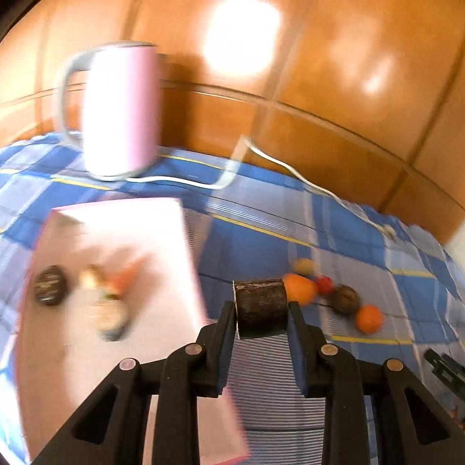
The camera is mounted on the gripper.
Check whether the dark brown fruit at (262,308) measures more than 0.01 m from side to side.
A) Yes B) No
A
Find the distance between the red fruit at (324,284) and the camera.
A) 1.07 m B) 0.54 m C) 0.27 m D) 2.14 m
C
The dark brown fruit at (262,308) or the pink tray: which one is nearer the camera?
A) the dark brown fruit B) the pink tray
A
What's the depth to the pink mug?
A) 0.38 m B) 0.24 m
B
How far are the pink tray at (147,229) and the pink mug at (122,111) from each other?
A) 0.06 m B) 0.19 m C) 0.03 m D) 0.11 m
B
